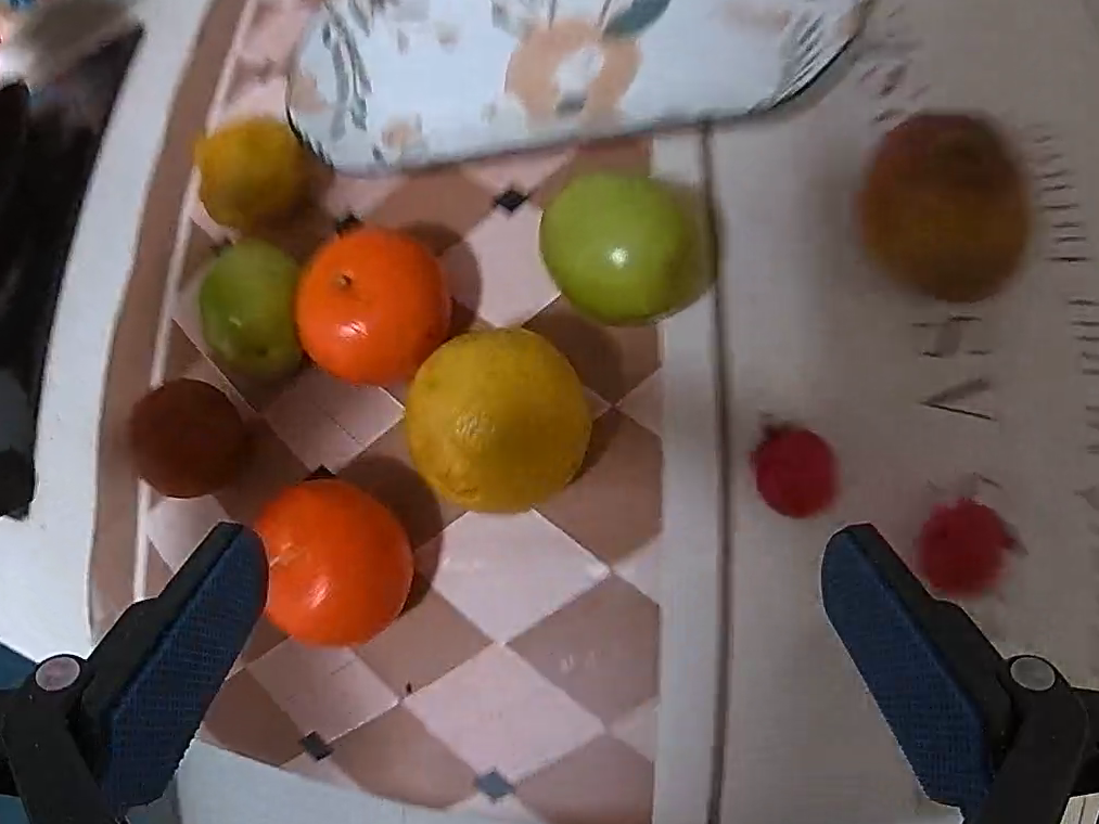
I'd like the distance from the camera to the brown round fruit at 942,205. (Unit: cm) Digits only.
17.8
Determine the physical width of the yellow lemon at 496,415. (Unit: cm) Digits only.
6.2
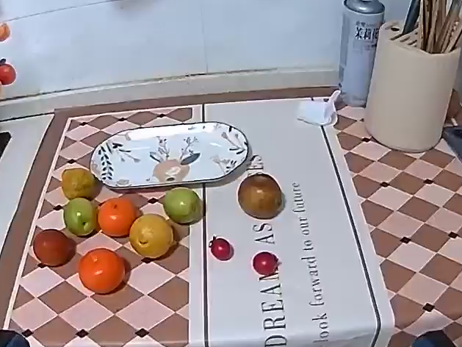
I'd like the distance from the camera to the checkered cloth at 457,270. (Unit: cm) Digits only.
60.8
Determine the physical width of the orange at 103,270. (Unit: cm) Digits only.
6.5
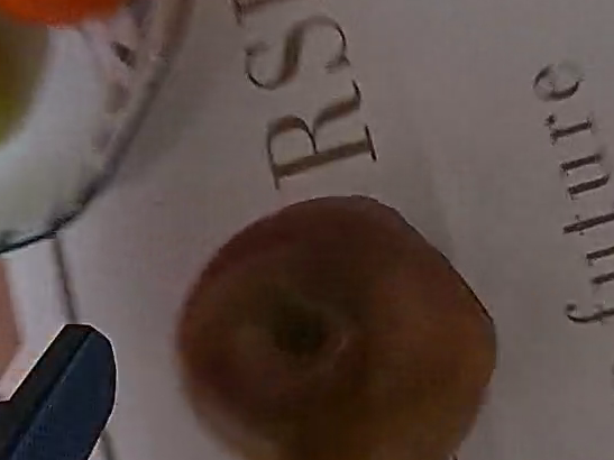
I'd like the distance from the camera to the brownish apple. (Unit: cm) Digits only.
12.0
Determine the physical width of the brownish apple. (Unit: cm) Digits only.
6.1
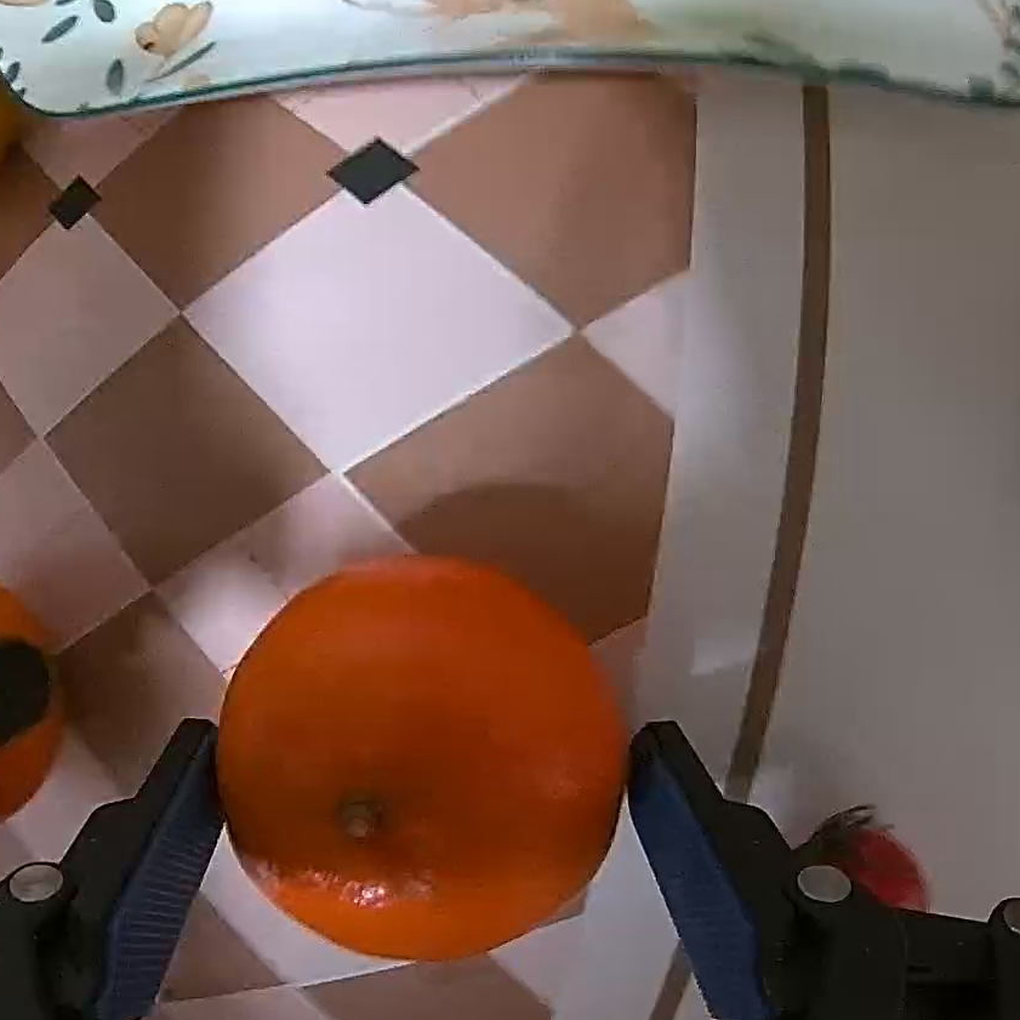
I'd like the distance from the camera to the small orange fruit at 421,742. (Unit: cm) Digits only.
8.9
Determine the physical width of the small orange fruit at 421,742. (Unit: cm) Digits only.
5.5
